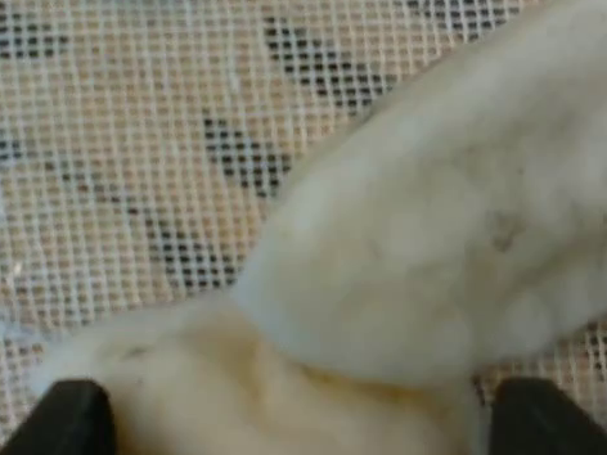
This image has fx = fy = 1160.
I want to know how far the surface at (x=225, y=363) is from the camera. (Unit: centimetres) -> 11.5 centimetres
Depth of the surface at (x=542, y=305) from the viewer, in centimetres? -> 12.0 centimetres
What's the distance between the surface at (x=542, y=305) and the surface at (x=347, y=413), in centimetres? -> 2.3 centimetres
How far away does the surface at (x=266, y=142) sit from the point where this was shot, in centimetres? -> 13.4 centimetres
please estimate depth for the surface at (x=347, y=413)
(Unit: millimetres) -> 114 millimetres
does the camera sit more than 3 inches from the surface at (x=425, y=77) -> Yes
